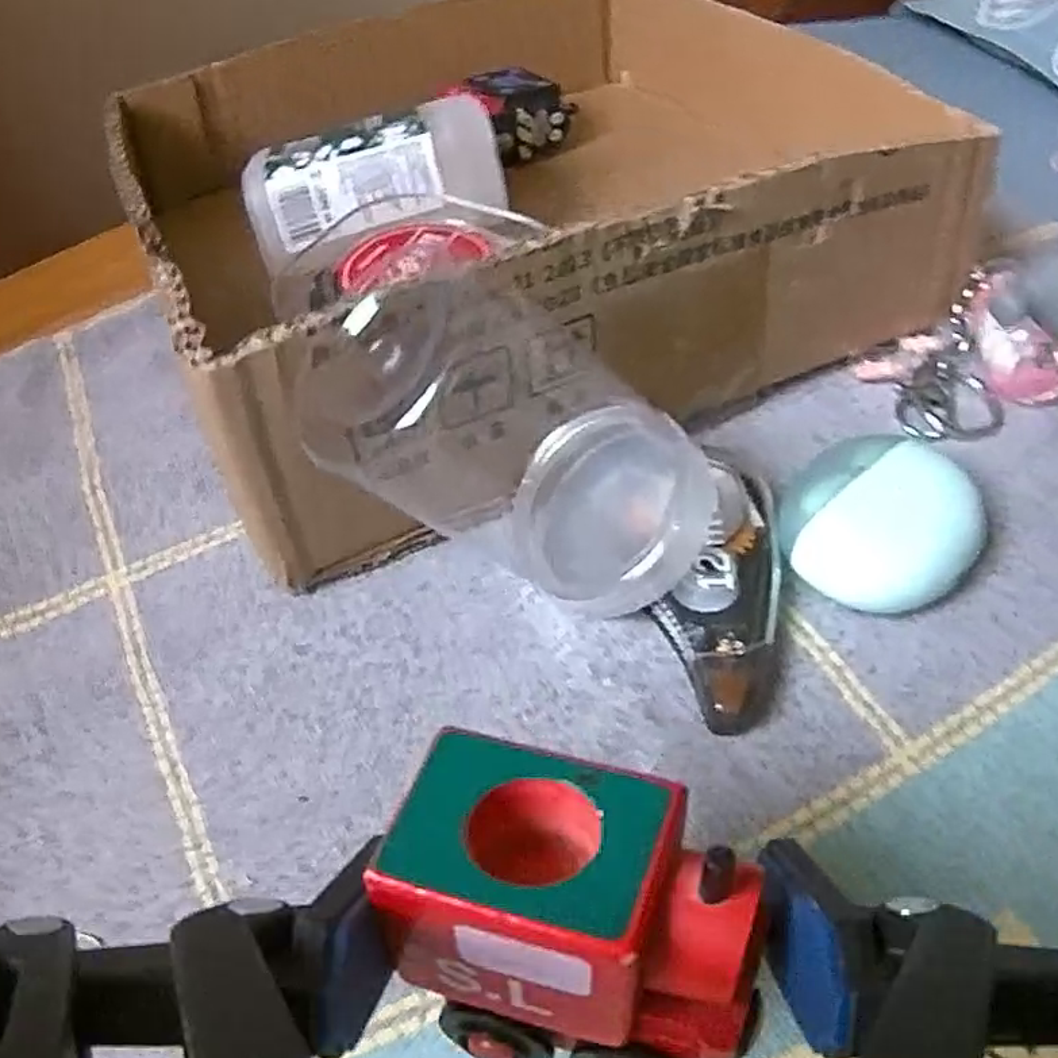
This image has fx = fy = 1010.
Prompt: From the camera's view, which side of the correction tape at (728, 607) faces away from the red toy train at (566, 924), left or right, so a sideways reach there won't hit the red toy train at (566, 924)?
Response: Right.

Prompt: Would it be accurate to say the red toy train at (566, 924) is farther from the camera than the correction tape at (728, 607)?
Response: No.

Prompt: Reading the picture upward from its lower edge, which comes last, the correction tape at (728, 607) or the red toy train at (566, 924)?
Response: The correction tape.

